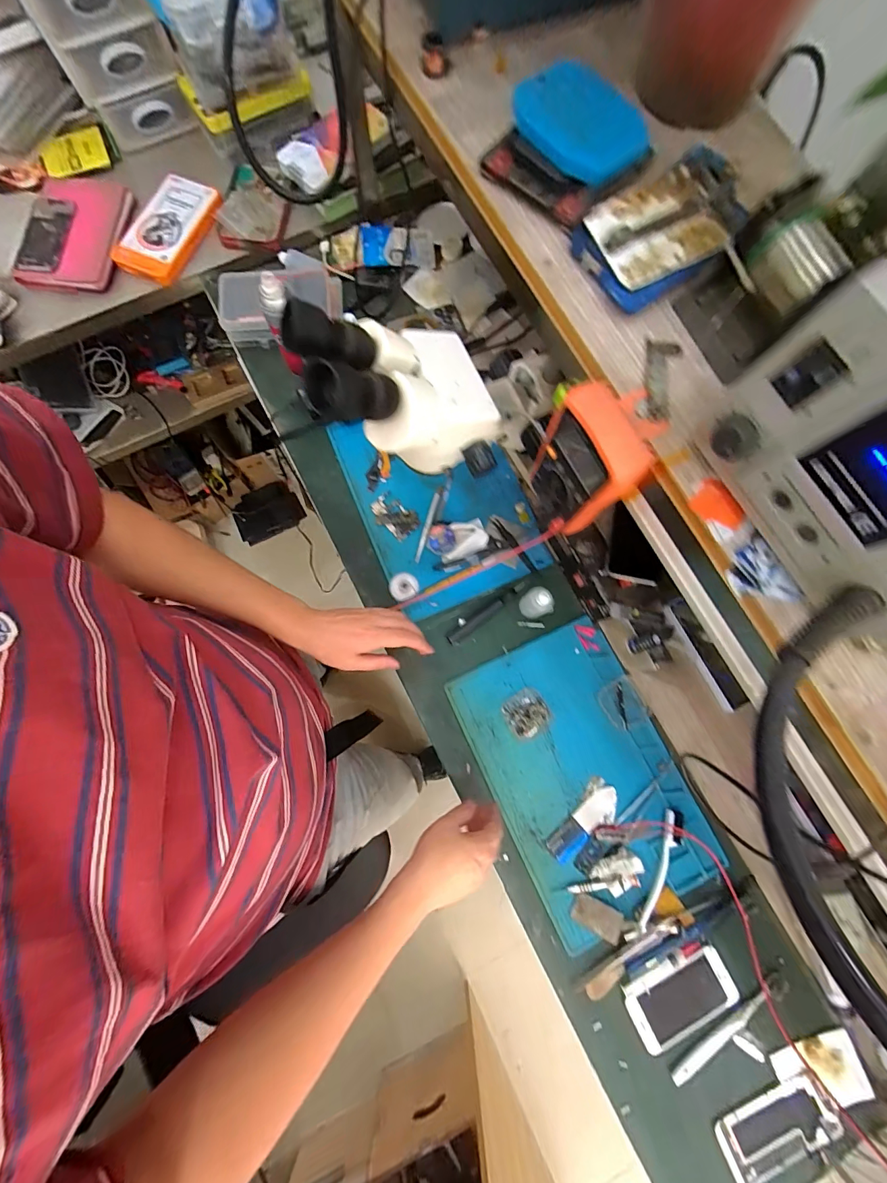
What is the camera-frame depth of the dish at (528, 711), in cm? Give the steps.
Edges: (513, 695), (539, 733)
True span parallel to the image plane ≈ 6.6 cm
Span in the image = sqrt((539 - 513)^2 + (733 - 695)^2) = 46 px
Focal length ≈ 400 px
Depth = focal length * true span / span in the image = 400 * 6.6 / 46 = 57.4 cm
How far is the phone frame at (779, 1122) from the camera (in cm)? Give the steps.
Edges: (729, 1169), (831, 1110)
True span parallel to the image plane ≈ 14.2 cm
Span in the image = sqrt((831 - 729)^2 + (1169 - 1110)^2) = 118 px
Depth = focal length * true span / span in the image = 400 * 14.2 / 118 = 48.1 cm
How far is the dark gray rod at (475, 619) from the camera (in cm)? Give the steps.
Edges: (447, 642), (502, 600)
True span parallel to the image plane ≈ 10.4 cm
Span in the image = sqrt((502 - 447)^2 + (642 - 600)^2) = 69 px
Depth = focal length * true span / span in the image = 400 * 10.4 / 69 = 60.3 cm
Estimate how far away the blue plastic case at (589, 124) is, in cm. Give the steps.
Edges: (530, 76), (629, 169)
True span parallel to the image plane ≈ 11.9 cm
Span in the image = sqrt((629 - 530)^2 + (169 - 76)^2) = 136 px
Depth = focal length * true span / span in the image = 400 * 11.9 / 136 = 35.0 cm
